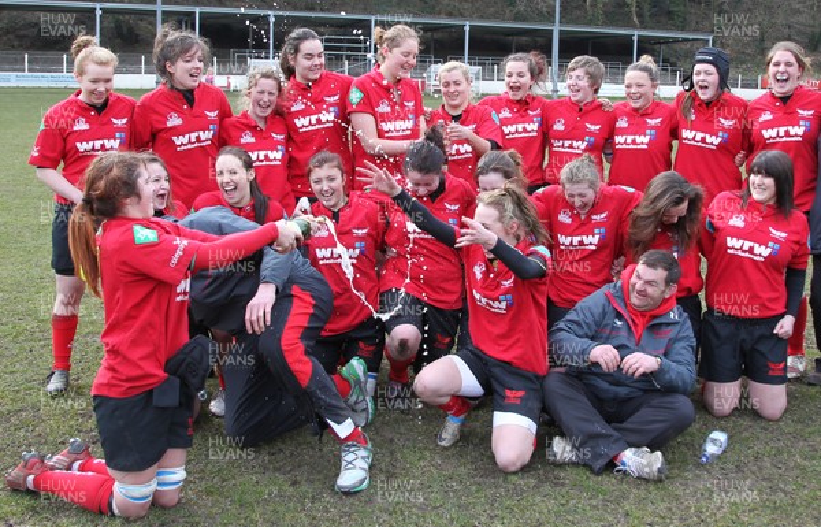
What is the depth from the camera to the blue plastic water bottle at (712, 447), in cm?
393.0
